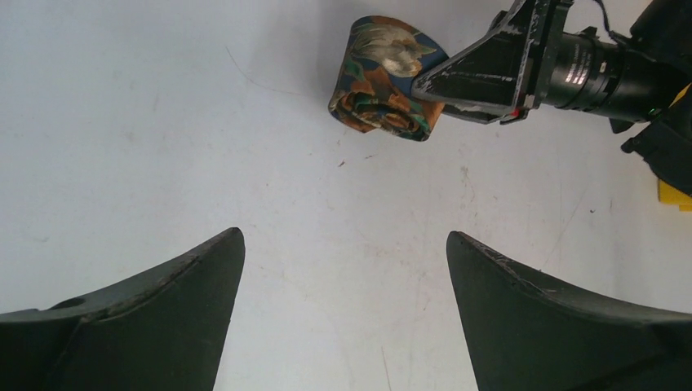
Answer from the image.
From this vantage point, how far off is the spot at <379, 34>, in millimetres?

269 mm

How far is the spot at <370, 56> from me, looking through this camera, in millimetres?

265 mm

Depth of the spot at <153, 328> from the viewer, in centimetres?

8 cm

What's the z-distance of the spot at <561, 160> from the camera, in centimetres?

47 cm

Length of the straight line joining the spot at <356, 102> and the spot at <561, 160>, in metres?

0.34 m

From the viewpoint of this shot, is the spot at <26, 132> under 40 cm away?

yep

